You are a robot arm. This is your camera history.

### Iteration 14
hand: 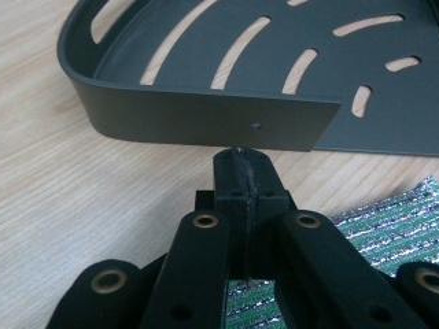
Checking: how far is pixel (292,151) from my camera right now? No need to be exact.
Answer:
16 cm
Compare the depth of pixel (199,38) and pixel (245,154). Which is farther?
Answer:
pixel (199,38)
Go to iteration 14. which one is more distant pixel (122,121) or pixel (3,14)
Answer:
pixel (3,14)
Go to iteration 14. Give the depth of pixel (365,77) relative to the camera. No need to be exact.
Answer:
18 cm

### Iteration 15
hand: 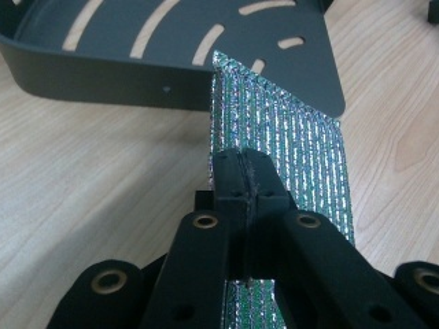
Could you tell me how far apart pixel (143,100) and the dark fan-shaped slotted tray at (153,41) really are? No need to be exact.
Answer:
5 cm

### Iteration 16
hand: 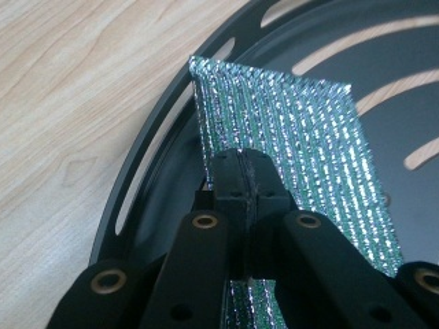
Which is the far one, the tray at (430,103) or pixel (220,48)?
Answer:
the tray at (430,103)
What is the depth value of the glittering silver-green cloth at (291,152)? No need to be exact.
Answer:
13 cm
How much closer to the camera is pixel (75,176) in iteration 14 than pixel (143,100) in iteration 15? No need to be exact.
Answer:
3 cm
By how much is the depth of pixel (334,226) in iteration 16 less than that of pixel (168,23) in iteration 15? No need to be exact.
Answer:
14 cm
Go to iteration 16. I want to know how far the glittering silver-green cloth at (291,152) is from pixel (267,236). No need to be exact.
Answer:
5 cm
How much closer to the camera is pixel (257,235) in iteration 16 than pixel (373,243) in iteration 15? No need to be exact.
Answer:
10 cm
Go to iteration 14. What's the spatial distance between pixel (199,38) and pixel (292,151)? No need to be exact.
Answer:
9 cm
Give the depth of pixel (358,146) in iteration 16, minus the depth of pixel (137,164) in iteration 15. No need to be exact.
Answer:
-3 cm
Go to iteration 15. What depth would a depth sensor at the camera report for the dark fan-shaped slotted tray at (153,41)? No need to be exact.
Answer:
20 cm
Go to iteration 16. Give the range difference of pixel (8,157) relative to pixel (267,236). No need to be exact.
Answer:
7 cm
